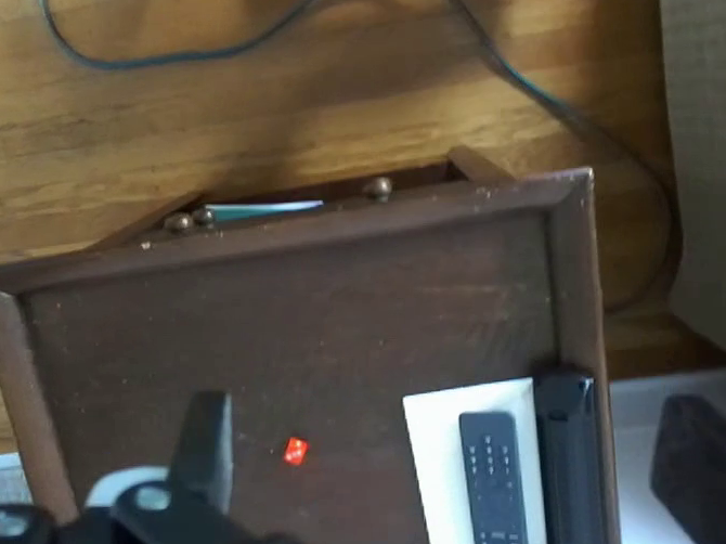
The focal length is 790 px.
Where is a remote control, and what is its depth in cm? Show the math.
Pixel: (488, 428)
Edge pixels: (469, 505), (523, 499)
Apparent size = √((523 − 469)² + (505 − 499)²) = 54 px
Actual size ≈ 4.4 cm
Depth = focal length × actual size ÷ apparent size = 790 × 4.4 ÷ 54 = 64.4 cm
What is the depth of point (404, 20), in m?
1.22
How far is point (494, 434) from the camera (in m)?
0.65
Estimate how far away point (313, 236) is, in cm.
63.5
